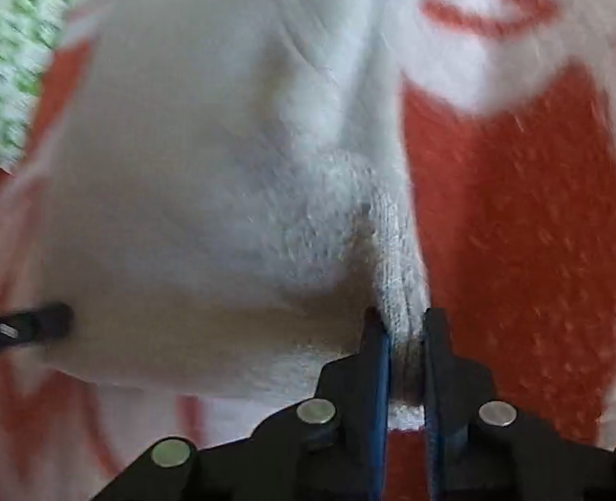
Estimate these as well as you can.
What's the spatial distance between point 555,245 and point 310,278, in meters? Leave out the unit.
0.080
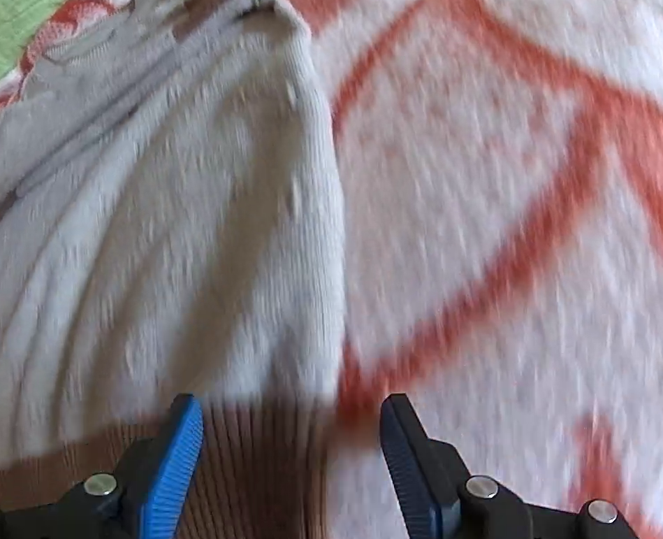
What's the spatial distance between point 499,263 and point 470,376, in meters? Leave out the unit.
0.035
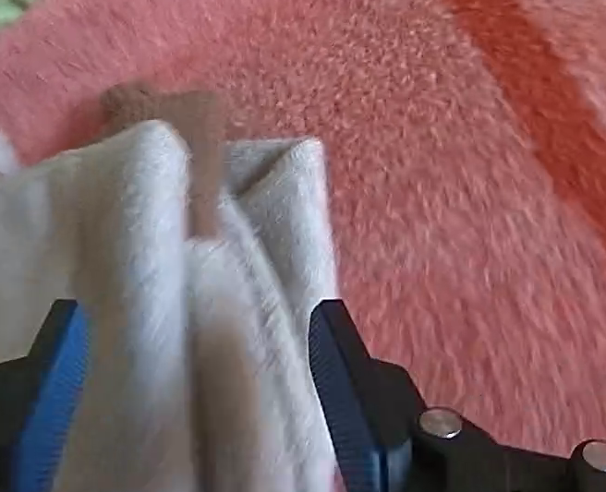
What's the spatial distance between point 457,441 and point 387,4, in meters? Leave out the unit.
0.185
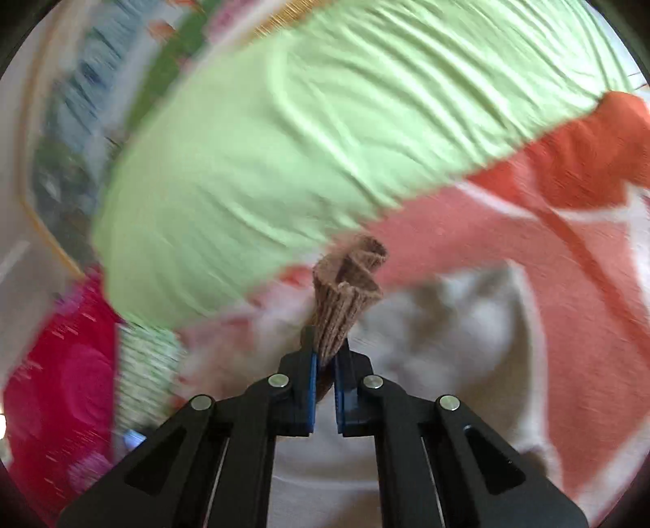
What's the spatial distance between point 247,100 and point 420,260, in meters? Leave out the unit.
0.333
